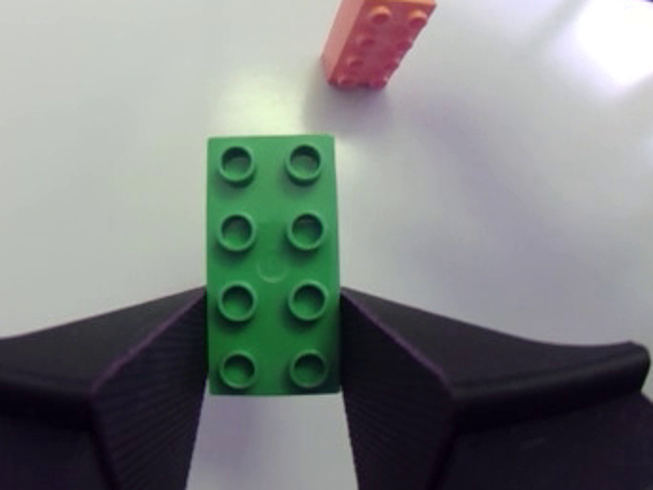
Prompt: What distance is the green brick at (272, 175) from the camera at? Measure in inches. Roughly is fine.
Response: 4 in

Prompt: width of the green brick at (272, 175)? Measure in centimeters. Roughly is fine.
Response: 3 cm

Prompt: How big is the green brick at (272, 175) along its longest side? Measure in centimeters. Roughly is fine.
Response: 6 cm

